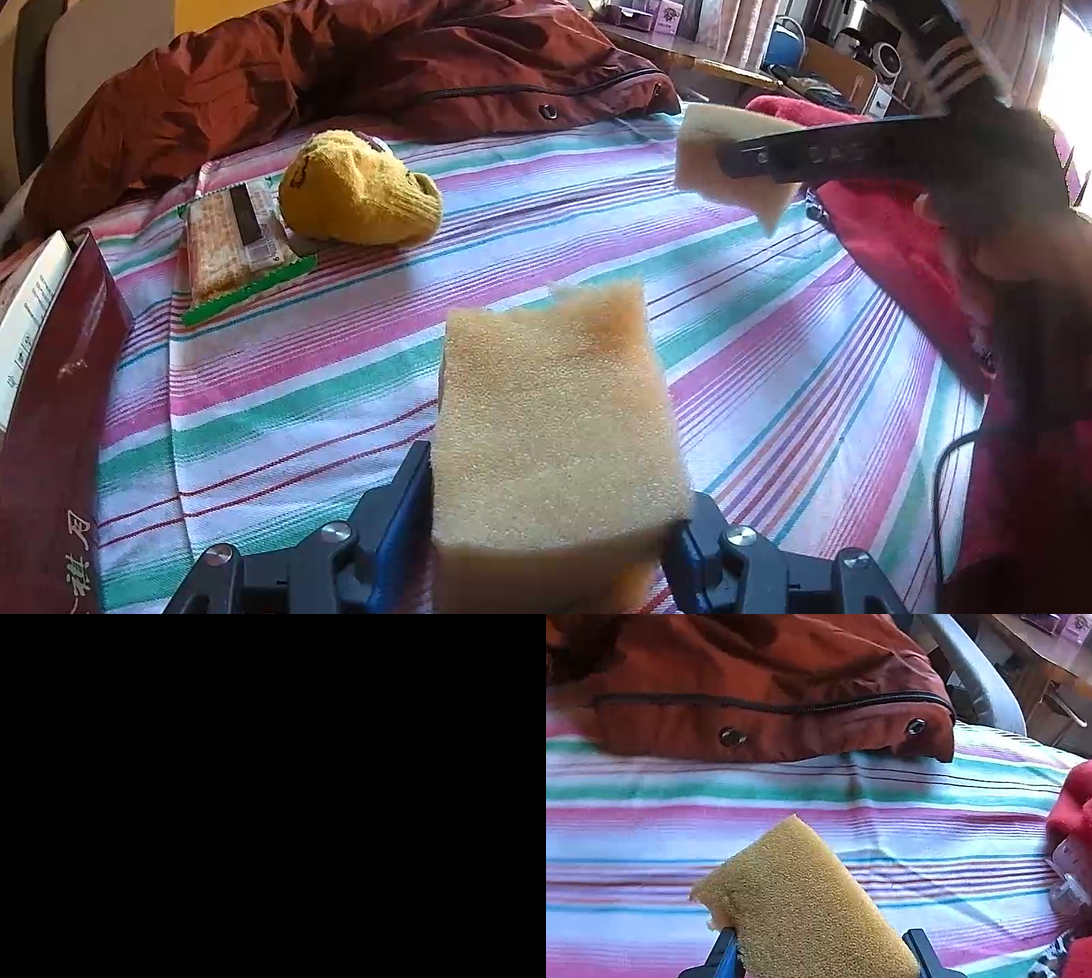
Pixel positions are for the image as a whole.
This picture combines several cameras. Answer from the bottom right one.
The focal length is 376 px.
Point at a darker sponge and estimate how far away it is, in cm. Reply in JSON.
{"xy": [811, 934], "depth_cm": 10.4}
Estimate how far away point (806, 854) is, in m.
0.12
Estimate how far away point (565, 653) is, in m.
0.25
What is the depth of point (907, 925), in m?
0.20
